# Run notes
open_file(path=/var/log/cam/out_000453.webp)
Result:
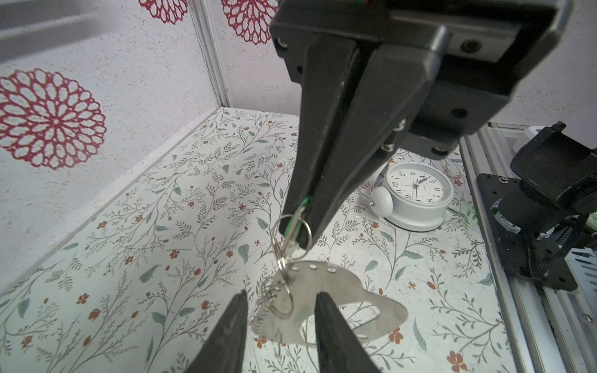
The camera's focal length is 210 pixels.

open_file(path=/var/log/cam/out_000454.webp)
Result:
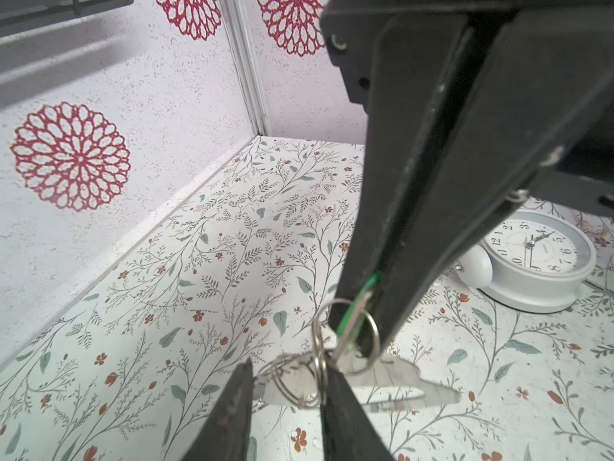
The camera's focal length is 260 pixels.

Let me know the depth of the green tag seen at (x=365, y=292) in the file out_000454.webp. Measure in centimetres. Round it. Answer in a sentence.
Looking through the camera, the green tag seen at (x=365, y=292) in the file out_000454.webp is about 7 centimetres away.

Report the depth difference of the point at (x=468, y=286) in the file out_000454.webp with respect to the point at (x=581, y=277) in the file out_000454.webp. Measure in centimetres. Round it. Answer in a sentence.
The distance from the camera to the point at (x=468, y=286) in the file out_000454.webp minus the distance to the point at (x=581, y=277) in the file out_000454.webp comes out to 6 centimetres.

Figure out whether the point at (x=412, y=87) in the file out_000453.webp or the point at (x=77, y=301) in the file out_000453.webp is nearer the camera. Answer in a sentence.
Between the point at (x=77, y=301) in the file out_000453.webp and the point at (x=412, y=87) in the file out_000453.webp, the one closer to the camera is the point at (x=412, y=87) in the file out_000453.webp.

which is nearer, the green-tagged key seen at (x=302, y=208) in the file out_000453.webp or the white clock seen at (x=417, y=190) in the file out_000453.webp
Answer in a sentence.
Weighing the green-tagged key seen at (x=302, y=208) in the file out_000453.webp against the white clock seen at (x=417, y=190) in the file out_000453.webp for camera distance, the nearer is the green-tagged key.

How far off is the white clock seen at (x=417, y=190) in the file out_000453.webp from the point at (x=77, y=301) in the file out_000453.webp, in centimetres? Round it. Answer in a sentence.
As the crow flies, the point at (x=77, y=301) in the file out_000453.webp to the white clock seen at (x=417, y=190) in the file out_000453.webp is 57 centimetres.

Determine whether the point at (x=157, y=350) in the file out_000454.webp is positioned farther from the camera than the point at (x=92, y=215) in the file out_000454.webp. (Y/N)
N

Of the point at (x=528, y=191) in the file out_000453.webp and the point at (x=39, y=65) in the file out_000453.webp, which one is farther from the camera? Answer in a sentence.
Comparing how far the point at (x=39, y=65) in the file out_000453.webp and the point at (x=528, y=191) in the file out_000453.webp are from the camera, the farther is the point at (x=39, y=65) in the file out_000453.webp.

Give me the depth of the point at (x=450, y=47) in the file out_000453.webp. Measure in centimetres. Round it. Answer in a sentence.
The distance from the camera to the point at (x=450, y=47) in the file out_000453.webp is 8 centimetres.

